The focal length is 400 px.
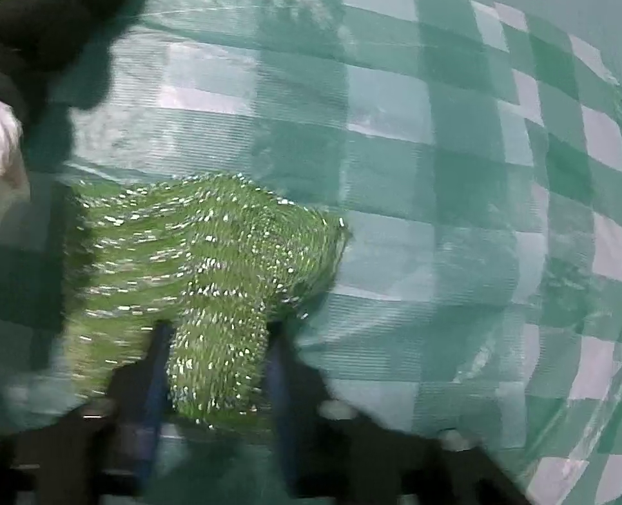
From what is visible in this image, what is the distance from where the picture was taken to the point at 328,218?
131mm

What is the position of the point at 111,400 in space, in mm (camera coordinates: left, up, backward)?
(41, -32, -73)

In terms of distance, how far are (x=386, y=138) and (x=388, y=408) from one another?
0.097m

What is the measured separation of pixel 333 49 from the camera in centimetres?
14.5

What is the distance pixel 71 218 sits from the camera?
11.8 cm

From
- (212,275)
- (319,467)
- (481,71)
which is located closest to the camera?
(319,467)

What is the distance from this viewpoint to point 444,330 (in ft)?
0.459

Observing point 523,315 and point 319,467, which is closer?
point 319,467

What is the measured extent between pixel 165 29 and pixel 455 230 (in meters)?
0.138

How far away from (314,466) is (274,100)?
0.120 m

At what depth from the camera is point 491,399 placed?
0.140 metres

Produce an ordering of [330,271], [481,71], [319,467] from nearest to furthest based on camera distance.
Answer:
[319,467], [330,271], [481,71]

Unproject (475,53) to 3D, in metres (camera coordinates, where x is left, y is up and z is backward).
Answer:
(-0.082, 0.089, -0.158)

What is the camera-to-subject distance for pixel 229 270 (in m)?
0.107

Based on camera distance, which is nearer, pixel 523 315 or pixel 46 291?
pixel 46 291

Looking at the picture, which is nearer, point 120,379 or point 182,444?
point 120,379

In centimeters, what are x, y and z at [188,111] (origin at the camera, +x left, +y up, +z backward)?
(4.3, 5.1, -13.2)

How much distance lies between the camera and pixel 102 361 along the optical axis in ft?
0.359

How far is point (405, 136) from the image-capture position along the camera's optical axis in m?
0.146

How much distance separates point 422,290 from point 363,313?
0.078ft

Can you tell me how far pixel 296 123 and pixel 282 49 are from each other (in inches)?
1.31

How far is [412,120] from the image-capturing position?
0.483 ft

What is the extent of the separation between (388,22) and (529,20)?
97mm
